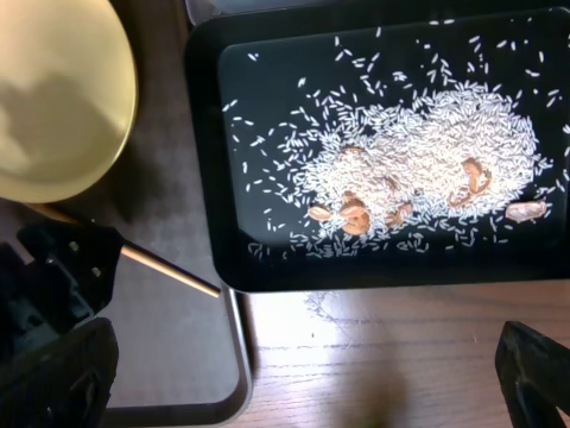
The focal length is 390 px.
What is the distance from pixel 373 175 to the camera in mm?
286

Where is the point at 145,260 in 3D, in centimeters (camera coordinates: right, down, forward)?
(-11.7, 4.0, 33.0)

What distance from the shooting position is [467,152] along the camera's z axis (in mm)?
272

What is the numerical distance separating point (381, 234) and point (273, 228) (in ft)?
0.279

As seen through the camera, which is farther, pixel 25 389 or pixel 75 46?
pixel 75 46

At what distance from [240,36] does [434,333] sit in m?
0.276

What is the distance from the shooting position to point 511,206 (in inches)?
10.93

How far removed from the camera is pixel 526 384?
0.082m

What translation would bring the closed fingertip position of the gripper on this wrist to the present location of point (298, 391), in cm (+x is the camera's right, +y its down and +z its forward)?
(0.9, 12.6, 25.2)

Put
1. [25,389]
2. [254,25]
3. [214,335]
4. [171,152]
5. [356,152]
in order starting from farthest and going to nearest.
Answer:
[214,335]
[171,152]
[356,152]
[254,25]
[25,389]

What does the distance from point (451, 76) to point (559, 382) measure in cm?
24.0

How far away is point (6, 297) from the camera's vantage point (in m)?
0.219

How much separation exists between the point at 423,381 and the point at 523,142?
21.1 cm

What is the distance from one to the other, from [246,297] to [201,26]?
0.686ft

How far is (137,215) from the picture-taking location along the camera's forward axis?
32.2 centimetres

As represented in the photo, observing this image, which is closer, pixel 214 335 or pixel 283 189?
pixel 283 189

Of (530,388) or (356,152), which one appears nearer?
(530,388)

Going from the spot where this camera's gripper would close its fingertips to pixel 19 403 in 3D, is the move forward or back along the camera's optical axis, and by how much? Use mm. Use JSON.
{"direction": "back", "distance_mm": 29}

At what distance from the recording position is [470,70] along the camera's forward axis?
0.260m

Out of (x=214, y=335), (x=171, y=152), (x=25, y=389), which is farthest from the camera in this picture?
(x=214, y=335)

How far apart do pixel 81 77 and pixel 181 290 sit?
0.185 metres

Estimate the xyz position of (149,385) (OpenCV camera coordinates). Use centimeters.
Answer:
(-12.6, 15.9, 36.2)

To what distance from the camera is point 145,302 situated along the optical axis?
1.116ft

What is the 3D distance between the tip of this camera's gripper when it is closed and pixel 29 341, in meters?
0.202

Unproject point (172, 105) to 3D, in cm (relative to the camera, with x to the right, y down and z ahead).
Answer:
(-8.5, -8.3, 29.6)

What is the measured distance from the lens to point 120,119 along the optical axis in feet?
0.991

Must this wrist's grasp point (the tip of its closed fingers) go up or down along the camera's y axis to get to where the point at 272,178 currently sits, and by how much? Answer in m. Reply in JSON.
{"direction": "up", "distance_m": 0.062}
